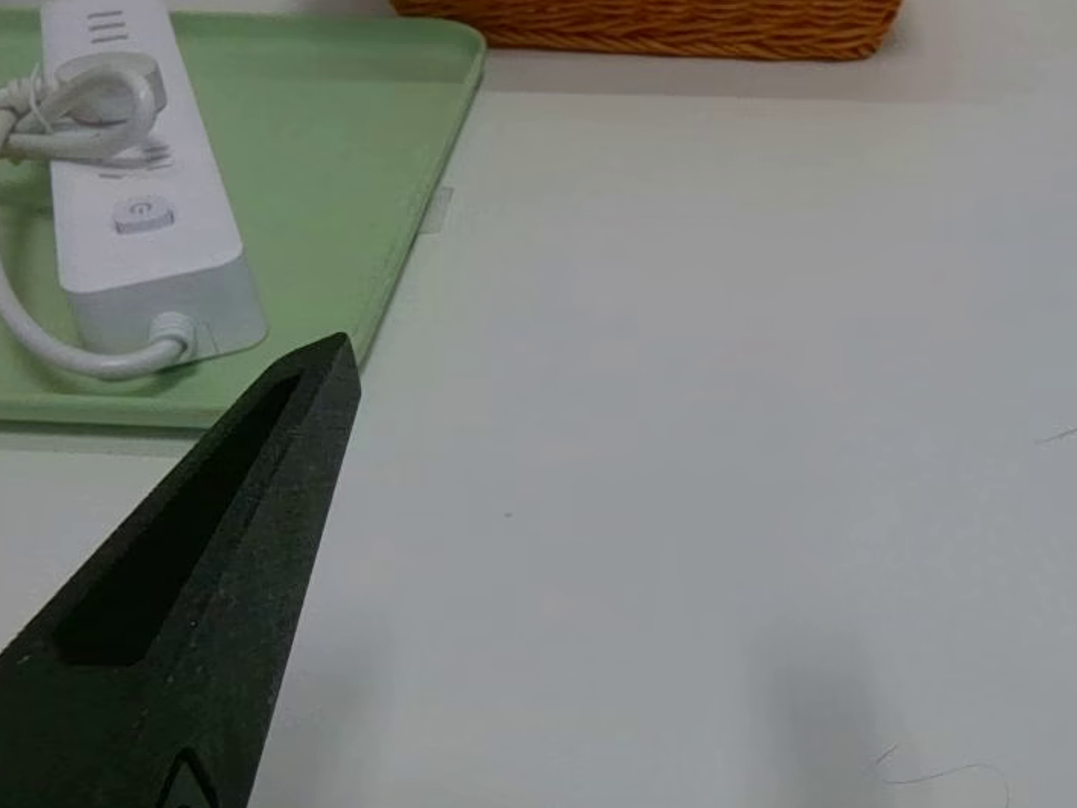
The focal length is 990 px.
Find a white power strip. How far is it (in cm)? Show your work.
Pixel: (147, 230)
Endpoints: (53, 201), (213, 156)
Span in pixels = sqrt((213 - 53)^2 + (201 - 156)^2) = 166 px
Physical span: about 4.8 cm
Distance from the camera = focal length * physical span / span in pixels = 990 * 4.8 / 166 = 28.6 cm
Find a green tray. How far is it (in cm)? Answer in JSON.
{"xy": [329, 93], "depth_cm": 41.5}
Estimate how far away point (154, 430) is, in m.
0.268
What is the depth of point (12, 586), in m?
0.230
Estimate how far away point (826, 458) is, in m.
0.264
